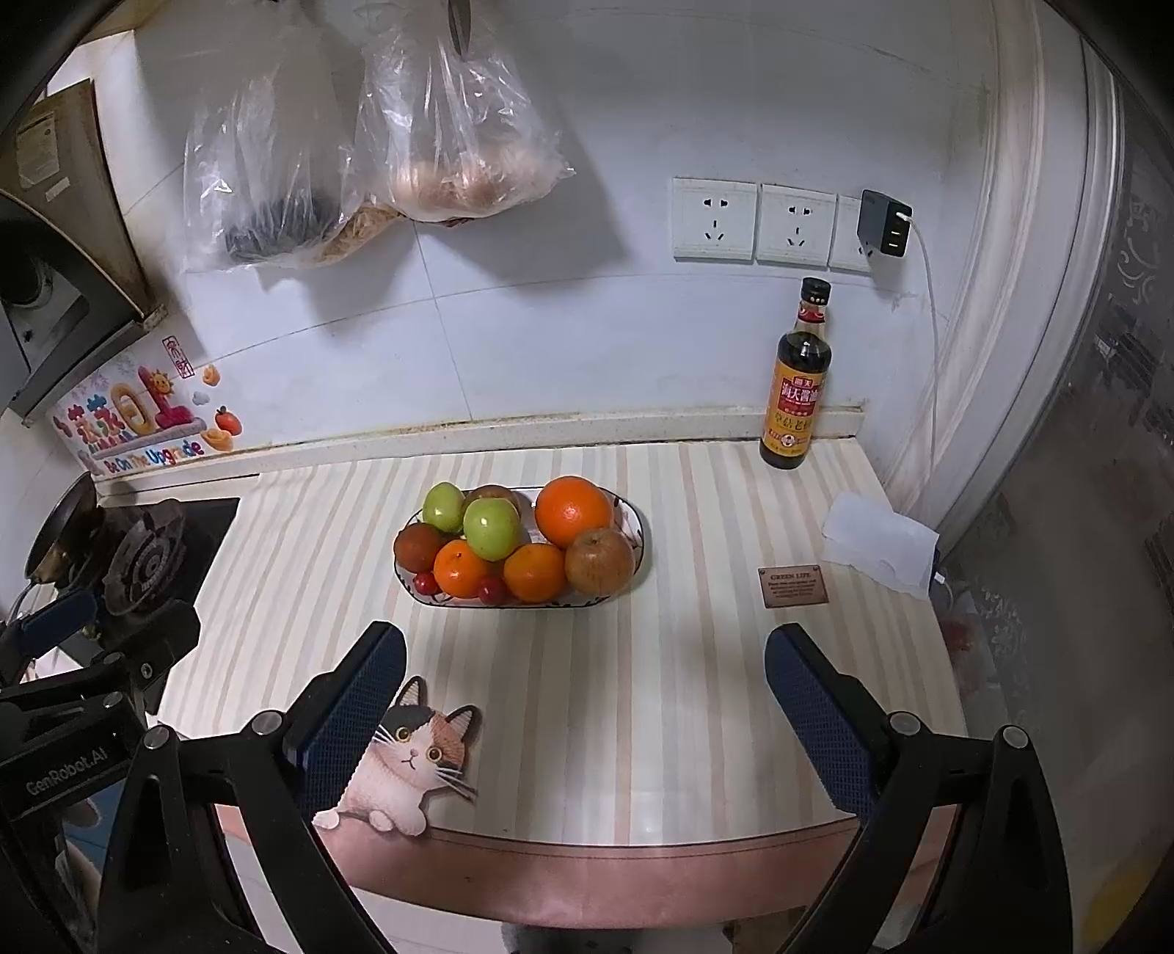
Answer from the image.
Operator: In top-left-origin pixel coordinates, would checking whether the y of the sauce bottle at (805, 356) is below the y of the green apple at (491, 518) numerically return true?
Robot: yes
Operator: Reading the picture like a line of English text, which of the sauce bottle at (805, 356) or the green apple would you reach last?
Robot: the sauce bottle
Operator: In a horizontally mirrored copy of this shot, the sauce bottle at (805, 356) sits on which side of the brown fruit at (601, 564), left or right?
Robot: left
